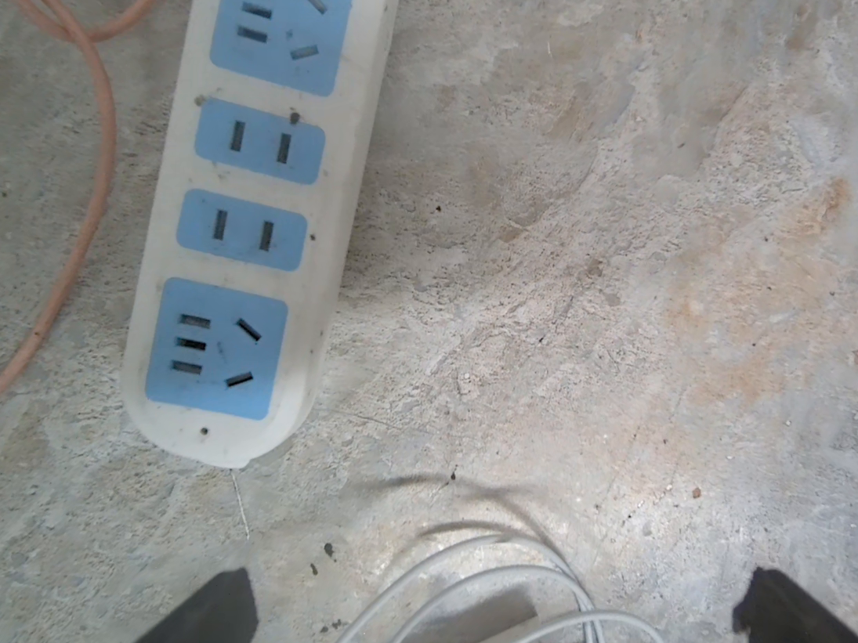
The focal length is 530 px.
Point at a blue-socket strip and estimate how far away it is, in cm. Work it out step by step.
Pixel: (277, 123)
Opposite edges: (253, 171), (267, 113)
Size in pixels = sqrt((267 - 253)^2 + (171 - 113)^2) = 60 px
Actual size: about 1.6 cm
Distance from the camera = focal length * actual size / size in pixels = 530 * 1.6 / 60 = 14.1 cm
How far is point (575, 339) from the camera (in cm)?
20.0
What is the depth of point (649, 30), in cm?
19.6
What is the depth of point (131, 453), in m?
0.178
